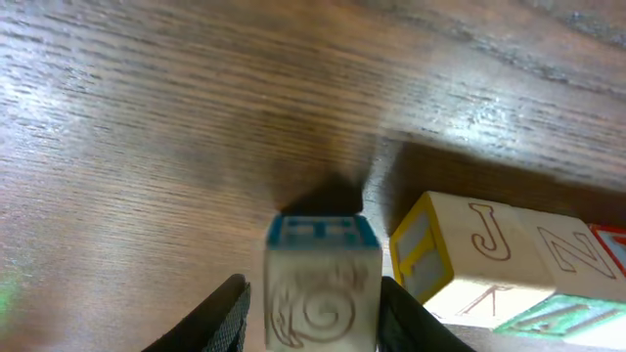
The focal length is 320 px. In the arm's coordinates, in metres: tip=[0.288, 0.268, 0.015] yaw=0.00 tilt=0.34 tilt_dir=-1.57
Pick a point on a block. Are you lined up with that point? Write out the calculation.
Block: pixel (322, 256)
Going straight down, the gripper lands at: (310, 228)
Error right in the picture ≈ 0.003 m
Error up in the picture ≈ 0.023 m, ignoring height (the point only appears below the landing spot because of the viewpoint)
Picture right, in the arm's axes = (cos(yaw), sin(yaw)) = (cos(0.00), sin(0.00)) = (1.000, 0.000)
Picture up, in the arm's axes = (-sin(yaw), cos(yaw)) = (0.000, 1.000)
Move = error right · picture right + error up · picture up = 0.003 · (1.000, 0.000) + 0.023 · (0.000, 1.000) = (0.003, 0.023) m
Goal = tip + move = (0.288, 0.268) + (0.003, 0.023) = (0.291, 0.291) m
Length of the move = √(0.003² + 0.023²) = 0.023 m
Lined up (within 0.02 m)? 0.023 ≥ 0.02, so no
